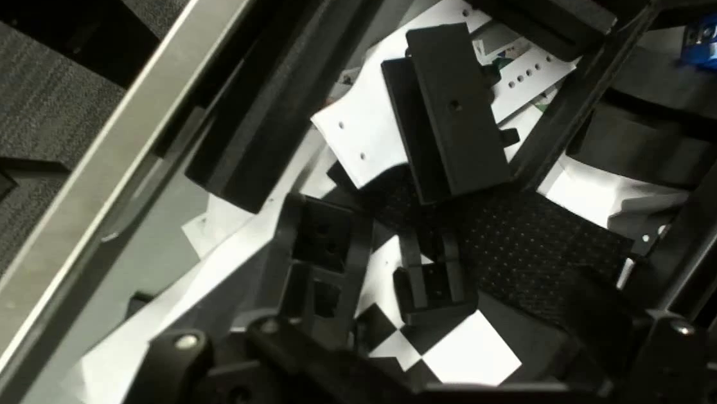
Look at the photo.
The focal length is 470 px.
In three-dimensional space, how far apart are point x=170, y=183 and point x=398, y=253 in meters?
0.126 m
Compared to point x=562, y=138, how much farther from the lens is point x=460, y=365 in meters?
0.040 m
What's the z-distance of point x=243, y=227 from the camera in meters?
0.249 m
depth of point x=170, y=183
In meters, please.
0.244 m
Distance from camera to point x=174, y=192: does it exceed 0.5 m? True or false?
false
